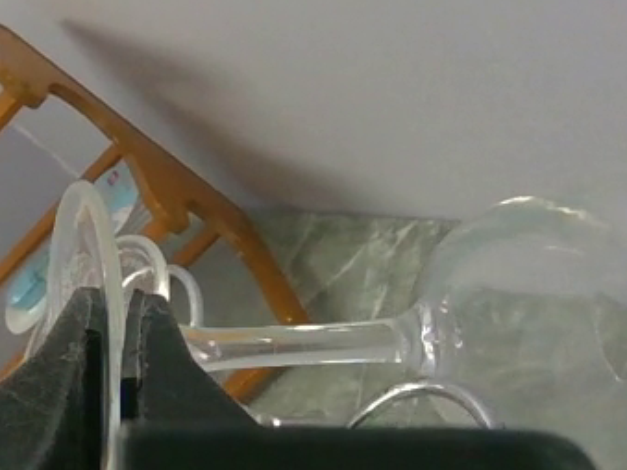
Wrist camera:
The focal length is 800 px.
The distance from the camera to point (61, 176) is 93.1 centimetres.
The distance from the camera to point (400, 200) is 64.6 centimetres.
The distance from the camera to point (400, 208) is 65.5 centimetres.
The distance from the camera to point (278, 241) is 73.1 centimetres.
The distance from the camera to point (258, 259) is 68.0 centimetres.
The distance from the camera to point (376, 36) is 46.5 centimetres.
